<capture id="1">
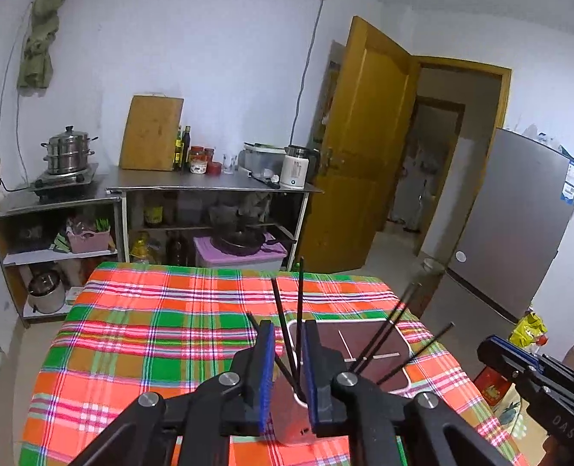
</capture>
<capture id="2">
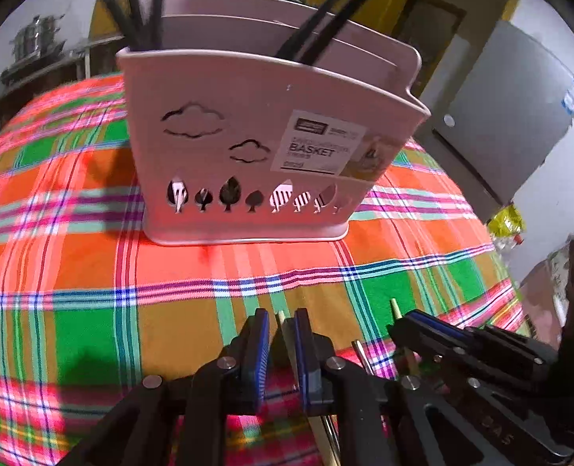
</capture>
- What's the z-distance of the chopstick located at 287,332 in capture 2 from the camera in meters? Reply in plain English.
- Roughly 0.117 metres from the viewpoint.
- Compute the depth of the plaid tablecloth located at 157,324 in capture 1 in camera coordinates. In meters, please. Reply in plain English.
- Its depth is about 0.386 metres.
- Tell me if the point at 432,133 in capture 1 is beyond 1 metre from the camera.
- yes
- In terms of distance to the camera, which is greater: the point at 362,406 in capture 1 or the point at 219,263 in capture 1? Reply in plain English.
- The point at 219,263 in capture 1 is further away.
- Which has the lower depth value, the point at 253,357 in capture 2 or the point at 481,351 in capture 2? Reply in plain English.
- The point at 253,357 in capture 2 is closer.
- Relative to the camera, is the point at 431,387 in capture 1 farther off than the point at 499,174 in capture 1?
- no
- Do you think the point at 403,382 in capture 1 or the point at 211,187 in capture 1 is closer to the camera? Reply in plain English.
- The point at 403,382 in capture 1 is closer.
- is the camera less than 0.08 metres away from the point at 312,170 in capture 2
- no
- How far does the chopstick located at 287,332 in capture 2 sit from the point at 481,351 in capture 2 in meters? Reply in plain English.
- Looks like 0.125 metres.
